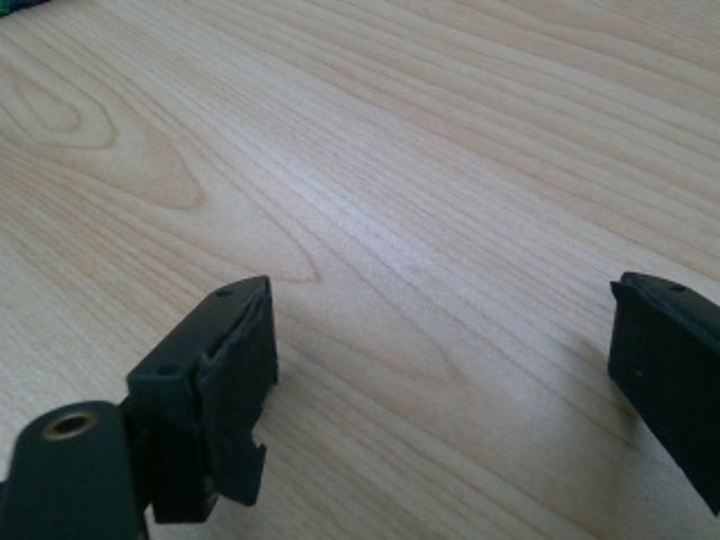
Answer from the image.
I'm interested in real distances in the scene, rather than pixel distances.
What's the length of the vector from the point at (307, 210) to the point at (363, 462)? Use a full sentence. Measured in 3D, the distance from the point at (307, 210) to the point at (363, 462) is 64 mm.
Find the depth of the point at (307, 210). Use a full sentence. The distance from the camera to the point at (307, 210) is 130 mm.
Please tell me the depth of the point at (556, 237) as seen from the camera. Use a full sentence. The z-distance from the camera to the point at (556, 237) is 120 mm.
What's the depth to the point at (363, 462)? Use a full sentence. Along the camera's viewing axis, the point at (363, 462) is 100 mm out.
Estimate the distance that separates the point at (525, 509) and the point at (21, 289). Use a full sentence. The real-world distance between the point at (525, 509) and the point at (21, 289) is approximately 126 mm.
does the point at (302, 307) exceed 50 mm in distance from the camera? yep
